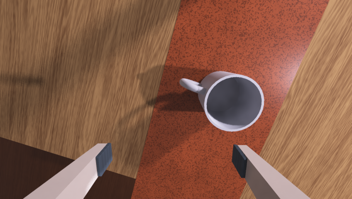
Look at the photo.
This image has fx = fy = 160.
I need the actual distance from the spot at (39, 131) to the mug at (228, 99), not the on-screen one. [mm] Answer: 370 millimetres
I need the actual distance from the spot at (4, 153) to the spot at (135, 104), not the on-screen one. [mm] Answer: 1526 millimetres
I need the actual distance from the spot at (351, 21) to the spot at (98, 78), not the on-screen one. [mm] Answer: 426 millimetres
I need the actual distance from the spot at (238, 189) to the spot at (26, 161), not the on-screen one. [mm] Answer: 1528 millimetres
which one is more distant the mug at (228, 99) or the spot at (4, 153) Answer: The spot at (4, 153)
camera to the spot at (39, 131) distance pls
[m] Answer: 0.310 metres
